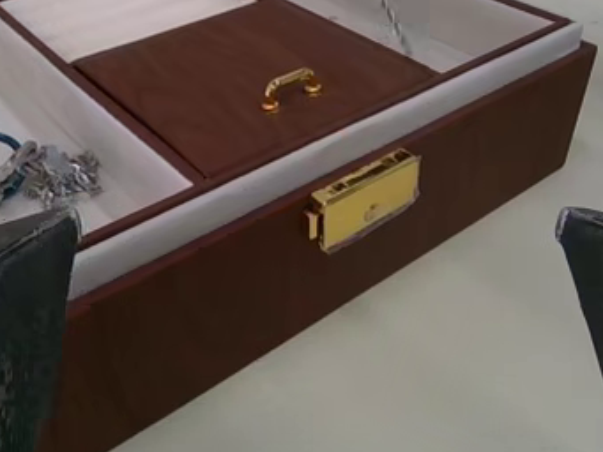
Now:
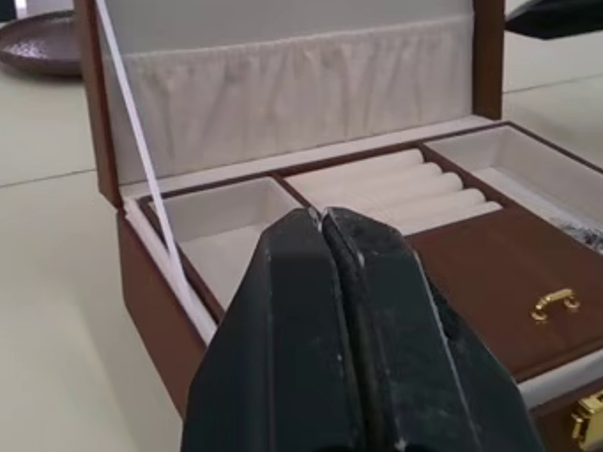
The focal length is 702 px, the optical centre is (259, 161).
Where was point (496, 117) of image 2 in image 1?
out of view
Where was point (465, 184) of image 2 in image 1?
out of view
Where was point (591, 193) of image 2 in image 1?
out of view
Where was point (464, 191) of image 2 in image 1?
out of view
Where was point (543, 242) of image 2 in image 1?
[297, 31]
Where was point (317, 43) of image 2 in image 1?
out of view
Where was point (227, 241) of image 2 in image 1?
out of view
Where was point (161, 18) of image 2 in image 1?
out of view
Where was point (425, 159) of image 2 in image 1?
out of view
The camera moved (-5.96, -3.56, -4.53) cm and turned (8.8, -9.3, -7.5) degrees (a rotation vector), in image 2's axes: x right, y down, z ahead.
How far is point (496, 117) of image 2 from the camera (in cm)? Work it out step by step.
In image 1: out of view, so can't triangulate
Depth by eye ≈ 39.8 cm
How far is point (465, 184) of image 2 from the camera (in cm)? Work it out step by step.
In image 1: out of view, so can't triangulate
Depth by eye ≈ 32.6 cm
